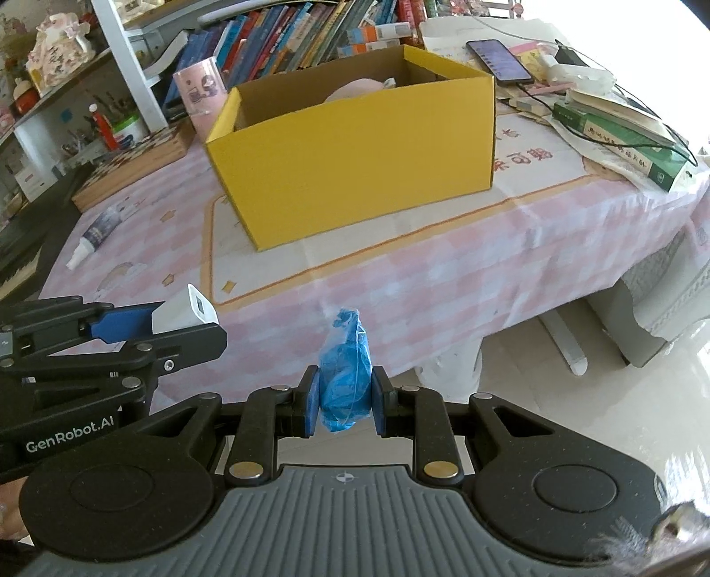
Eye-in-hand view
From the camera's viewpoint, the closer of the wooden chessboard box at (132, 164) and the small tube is the small tube.
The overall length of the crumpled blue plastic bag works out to 5 cm.
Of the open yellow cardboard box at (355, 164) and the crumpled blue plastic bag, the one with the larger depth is the open yellow cardboard box.
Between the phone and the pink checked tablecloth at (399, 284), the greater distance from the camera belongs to the phone.
